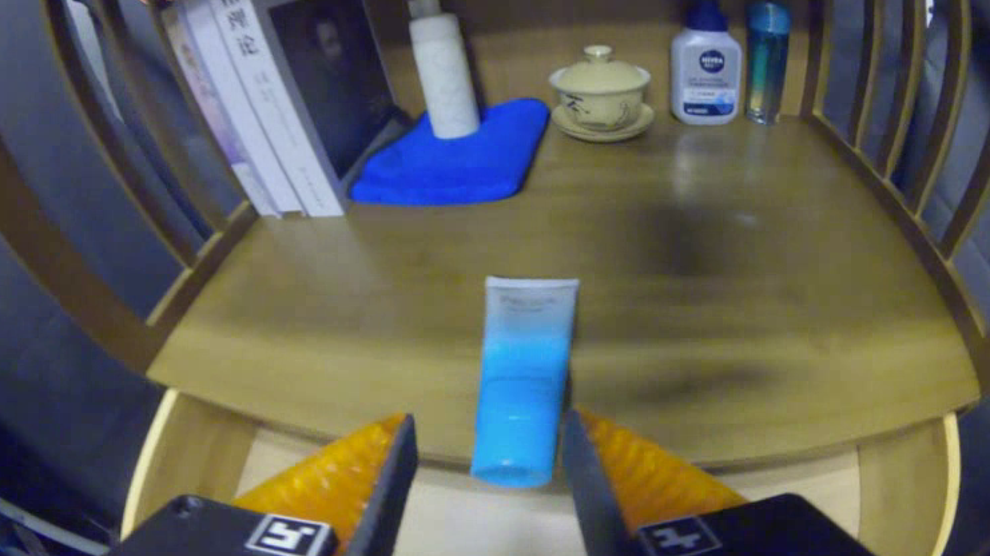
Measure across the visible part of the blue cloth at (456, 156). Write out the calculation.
Real size ≈ 14.2 cm
Opposite edges: (360, 172), (537, 144)
Apparent size = √((537 - 360)² + (172 - 144)²) = 179 px
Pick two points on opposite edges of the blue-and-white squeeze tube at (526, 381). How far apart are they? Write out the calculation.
Real size ≈ 3.2 cm
Opposite edges: (481, 378), (564, 384)
Apparent size = √((564 - 481)² + (384 - 378)²) = 83 px
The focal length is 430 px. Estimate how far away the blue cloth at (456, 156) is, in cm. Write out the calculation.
Depth = focal length × real size / apparent size = 430 × 14.2 / 179 = 34.1 cm
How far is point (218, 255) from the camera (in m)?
0.297
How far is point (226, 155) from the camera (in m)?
0.295
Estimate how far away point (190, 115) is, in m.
0.260
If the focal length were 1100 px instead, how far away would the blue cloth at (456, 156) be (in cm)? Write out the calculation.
Depth = focal length × real size / apparent size = 1100 × 14.2 / 179 = 87.3 cm
